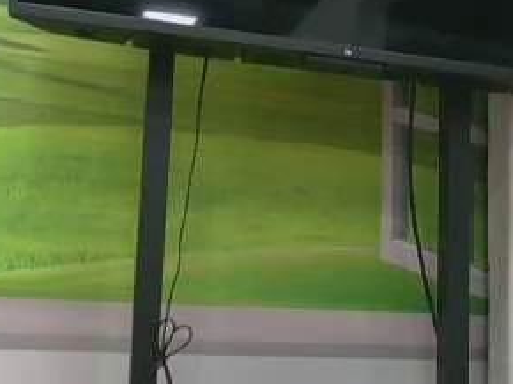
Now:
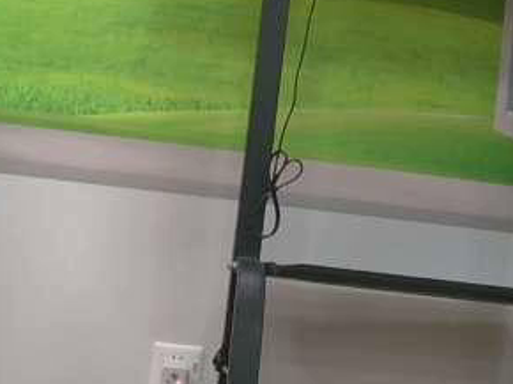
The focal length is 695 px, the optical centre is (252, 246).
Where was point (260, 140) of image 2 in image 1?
[148, 303]
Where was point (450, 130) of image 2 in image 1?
[338, 262]
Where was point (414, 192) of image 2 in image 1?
[308, 327]
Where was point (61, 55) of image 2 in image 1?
out of view
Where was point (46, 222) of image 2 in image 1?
out of view
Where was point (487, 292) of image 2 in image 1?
out of view
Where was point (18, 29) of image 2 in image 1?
out of view
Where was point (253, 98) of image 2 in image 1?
[138, 258]
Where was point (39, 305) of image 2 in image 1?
out of view
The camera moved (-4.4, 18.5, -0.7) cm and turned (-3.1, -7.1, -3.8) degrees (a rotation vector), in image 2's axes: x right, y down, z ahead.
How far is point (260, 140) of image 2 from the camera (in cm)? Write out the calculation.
Same point in image 1: (148, 303)
Lens distortion: small
Without the rotation = (148, 303) rotated by (3.1, 7.1, 3.8) degrees = (233, 261)
Disparity in y = 261 - 140 = 121 px
Pixels from centre = 261 - 246 = 15 px
Depth = (focal length * move down - pixels from centre * move ahead) / disparity = (695 * 18.5 - 15 * (-0.7)) / 121 = (12857.5 - (-10.5)) / 121 = 12868 / 121 = 106.3 cm
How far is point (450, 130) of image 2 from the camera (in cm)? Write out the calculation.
Same point in image 1: (338, 262)
Lens distortion: small
Without the rotation = (338, 262) rotated by (3.1, 7.1, 3.8) degrees = (427, 233)
Disparity in y = 233 - 130 = 103 px
Pixels from centre = 233 - 246 = -13 px
Depth = (focal length * move down - pixels from centre * move ahead) / disparity = (695 * 18.5 - (-13) * (-0.7)) / 103 = (12857.5 - 9.1) / 103 = 12848.4 / 103 = 124.7 cm
